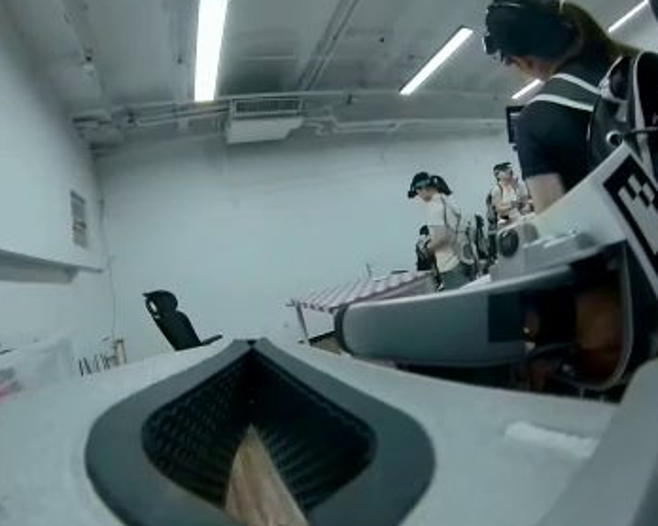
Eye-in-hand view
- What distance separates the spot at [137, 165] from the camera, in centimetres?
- Approx. 298.3 cm
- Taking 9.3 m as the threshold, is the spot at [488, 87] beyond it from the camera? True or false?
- False
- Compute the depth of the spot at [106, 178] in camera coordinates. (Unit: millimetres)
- Approx. 2809 mm
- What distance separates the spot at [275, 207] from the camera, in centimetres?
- Approx. 377.5 cm
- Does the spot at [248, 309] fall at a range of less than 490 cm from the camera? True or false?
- True
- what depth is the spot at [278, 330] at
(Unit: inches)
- Approx. 146.2 in
